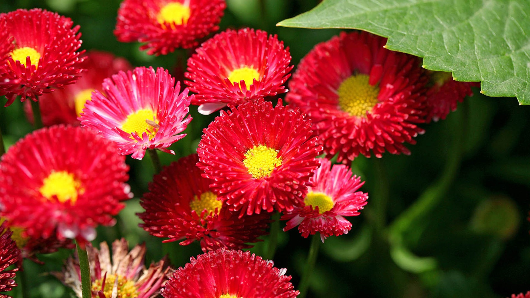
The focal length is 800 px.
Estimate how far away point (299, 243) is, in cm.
31.6
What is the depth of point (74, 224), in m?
0.186
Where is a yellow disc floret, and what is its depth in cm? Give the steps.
Pixel: (357, 95)
Edges: (354, 115), (361, 74)
Apparent size = √((361 - 354)² + (115 - 74)²) = 42 px
Physical size ≈ 1.4 cm
Distance = focal length · physical size / apparent size = 800 · 1.4 / 42 = 26.7 cm
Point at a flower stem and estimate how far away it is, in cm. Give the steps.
Pixel: (273, 237)
Edges: (269, 259), (277, 212)
Apparent size = √((277 - 269)² + (259 - 212)²) = 48 px
Physical size ≈ 1.4 cm
Distance = focal length · physical size / apparent size = 800 · 1.4 / 48 = 23.3 cm
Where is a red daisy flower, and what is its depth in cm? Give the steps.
Pixel: (361, 95)
Edges: (298, 64), (423, 130)
Apparent size = √((423 - 298)² + (130 - 64)²) = 141 px
Physical size ≈ 4.5 cm
Distance = focal length · physical size / apparent size = 800 · 4.5 / 141 = 25.5 cm
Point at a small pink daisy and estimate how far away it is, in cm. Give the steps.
Pixel: (139, 111)
Edges: (81, 113), (188, 108)
Apparent size = √((188 - 81)² + (113 - 108)²) = 107 px
Physical size ≈ 3.1 cm
Distance = focal length · physical size / apparent size = 800 · 3.1 / 107 = 23.2 cm
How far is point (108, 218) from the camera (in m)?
0.187
